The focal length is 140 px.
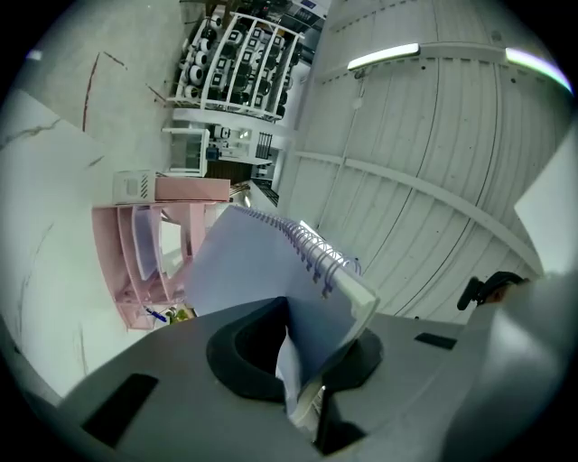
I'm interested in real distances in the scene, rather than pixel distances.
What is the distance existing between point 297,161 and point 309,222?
1575mm

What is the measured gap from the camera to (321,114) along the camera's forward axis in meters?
2.43

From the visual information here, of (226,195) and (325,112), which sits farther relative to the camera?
(325,112)

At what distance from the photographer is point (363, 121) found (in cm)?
165.0

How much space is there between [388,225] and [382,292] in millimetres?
929

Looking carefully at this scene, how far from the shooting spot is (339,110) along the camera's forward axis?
201.2cm

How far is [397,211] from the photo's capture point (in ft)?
4.63

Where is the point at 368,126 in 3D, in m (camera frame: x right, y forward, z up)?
(1.196, 1.595, 1.556)

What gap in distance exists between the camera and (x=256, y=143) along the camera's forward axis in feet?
22.08

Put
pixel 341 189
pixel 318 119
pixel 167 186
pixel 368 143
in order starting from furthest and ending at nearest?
pixel 318 119
pixel 341 189
pixel 368 143
pixel 167 186

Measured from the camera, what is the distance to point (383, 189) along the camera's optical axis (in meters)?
1.56

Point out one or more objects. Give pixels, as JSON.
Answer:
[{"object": "notebook", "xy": [253, 263]}, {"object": "organizer", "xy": [135, 253]}]

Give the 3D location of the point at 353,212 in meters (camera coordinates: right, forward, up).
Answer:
(0.998, 2.004, 0.267)

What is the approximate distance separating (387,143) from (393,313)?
2284 mm

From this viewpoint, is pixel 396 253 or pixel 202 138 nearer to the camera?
pixel 396 253

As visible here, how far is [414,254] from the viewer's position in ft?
4.07

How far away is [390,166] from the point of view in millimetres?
1440

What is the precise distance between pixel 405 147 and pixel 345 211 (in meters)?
1.27
